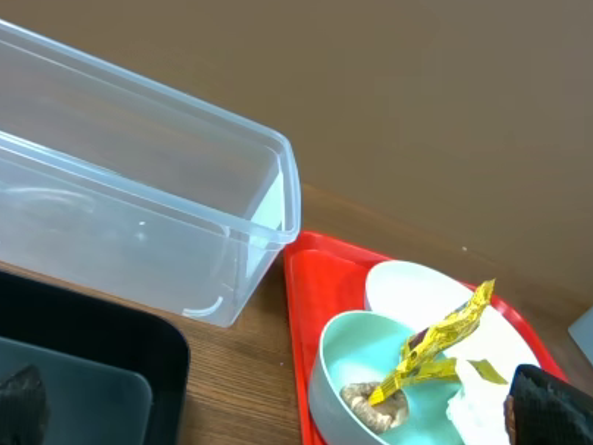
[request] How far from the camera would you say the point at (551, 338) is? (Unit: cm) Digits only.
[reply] 57.5
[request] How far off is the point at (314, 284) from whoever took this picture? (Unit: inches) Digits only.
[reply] 17.6
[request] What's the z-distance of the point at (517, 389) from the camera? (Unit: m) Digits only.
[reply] 0.094
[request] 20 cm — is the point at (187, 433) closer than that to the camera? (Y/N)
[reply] N
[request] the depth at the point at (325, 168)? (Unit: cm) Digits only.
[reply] 63.3
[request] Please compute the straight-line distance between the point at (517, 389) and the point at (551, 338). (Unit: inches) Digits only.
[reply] 21.9
